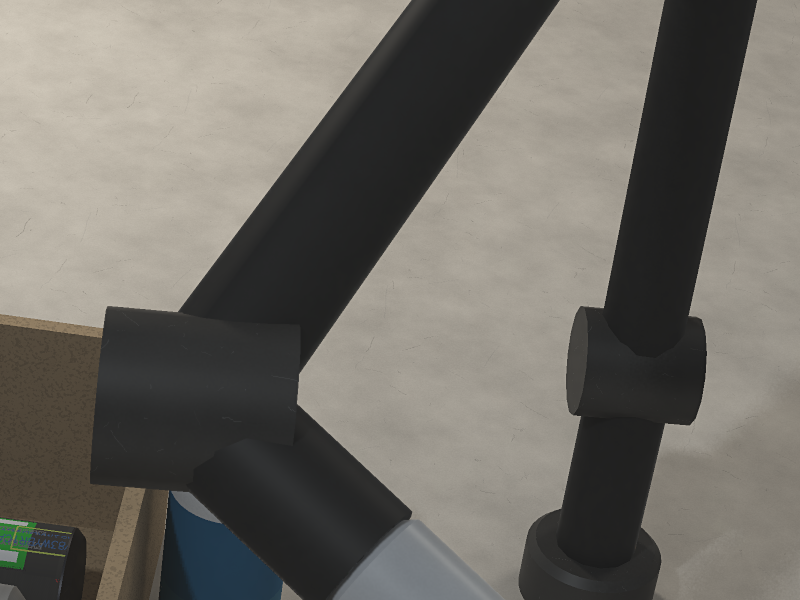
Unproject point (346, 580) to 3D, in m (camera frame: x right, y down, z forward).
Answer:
(-0.015, 0.080, 0.637)

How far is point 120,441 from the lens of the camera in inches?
25.18

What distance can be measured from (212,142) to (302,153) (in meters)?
0.830

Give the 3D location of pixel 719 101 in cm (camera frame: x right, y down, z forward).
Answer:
(14.3, -8.9, 99.4)

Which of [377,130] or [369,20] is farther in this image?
[369,20]

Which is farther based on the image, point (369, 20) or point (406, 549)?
point (369, 20)

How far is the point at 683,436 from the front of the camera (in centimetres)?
129.3

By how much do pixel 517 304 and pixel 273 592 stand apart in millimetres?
405

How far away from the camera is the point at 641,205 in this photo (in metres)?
1.023

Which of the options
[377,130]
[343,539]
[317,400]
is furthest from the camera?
[317,400]

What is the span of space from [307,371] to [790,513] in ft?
0.948

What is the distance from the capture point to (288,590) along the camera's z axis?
1.127m

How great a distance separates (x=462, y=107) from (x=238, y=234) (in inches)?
3.49

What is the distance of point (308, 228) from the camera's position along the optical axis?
2.226 feet

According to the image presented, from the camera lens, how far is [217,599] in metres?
1.021

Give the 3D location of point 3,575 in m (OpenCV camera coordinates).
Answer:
(-0.181, 0.126, 1.013)

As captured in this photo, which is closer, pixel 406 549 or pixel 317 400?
pixel 406 549

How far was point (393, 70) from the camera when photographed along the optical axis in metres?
0.716

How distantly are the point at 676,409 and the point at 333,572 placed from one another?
1.490 ft

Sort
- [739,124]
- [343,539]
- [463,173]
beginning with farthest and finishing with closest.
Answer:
1. [739,124]
2. [463,173]
3. [343,539]

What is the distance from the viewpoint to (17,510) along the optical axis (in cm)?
114.0

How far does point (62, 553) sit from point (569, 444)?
35.6 cm

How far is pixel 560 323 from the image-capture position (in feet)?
4.534
